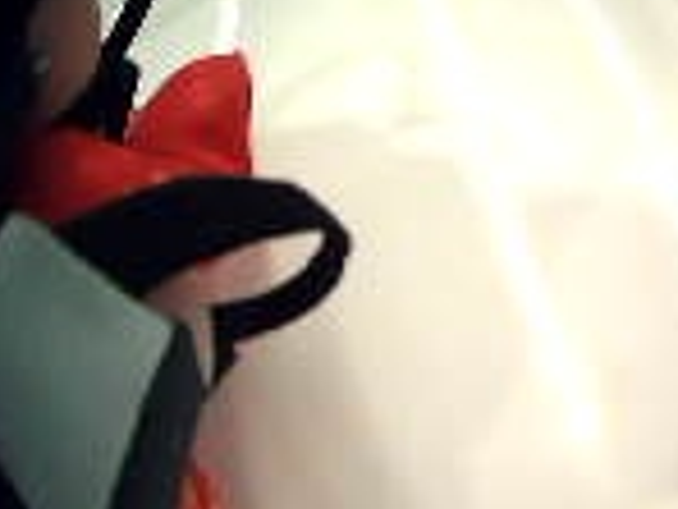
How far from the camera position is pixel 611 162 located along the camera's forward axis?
112mm

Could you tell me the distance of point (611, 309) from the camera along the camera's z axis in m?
0.096

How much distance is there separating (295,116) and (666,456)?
0.182 metres

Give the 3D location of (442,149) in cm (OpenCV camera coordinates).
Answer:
(3.3, -3.7, 12.6)

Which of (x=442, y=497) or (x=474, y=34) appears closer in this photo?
(x=442, y=497)

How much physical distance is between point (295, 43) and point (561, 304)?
154 millimetres

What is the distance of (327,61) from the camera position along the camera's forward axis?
15.0 cm

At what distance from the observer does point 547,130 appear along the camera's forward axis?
12.1 cm

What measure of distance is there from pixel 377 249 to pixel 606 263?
0.077 m

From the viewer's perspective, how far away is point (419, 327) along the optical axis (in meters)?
0.109

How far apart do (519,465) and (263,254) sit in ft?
0.337

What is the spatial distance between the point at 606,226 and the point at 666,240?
26 millimetres

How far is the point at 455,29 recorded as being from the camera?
0.476 feet

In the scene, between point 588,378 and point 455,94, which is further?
point 455,94

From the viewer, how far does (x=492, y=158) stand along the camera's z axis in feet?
0.399

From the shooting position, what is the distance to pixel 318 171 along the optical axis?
13.2 centimetres

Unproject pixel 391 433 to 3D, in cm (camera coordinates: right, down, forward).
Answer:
(1.2, 5.1, 10.2)

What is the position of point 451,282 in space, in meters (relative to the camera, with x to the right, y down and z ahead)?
(0.034, 0.008, 0.111)

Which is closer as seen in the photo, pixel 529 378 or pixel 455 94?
pixel 529 378

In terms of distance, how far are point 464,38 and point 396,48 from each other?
0.030 m

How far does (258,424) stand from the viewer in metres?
0.111
